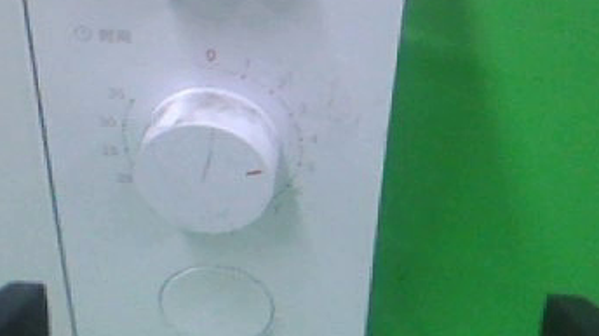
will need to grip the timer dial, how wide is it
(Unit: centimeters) 4
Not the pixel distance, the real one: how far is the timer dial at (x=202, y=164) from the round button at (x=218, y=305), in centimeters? 6
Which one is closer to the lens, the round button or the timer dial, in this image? timer dial
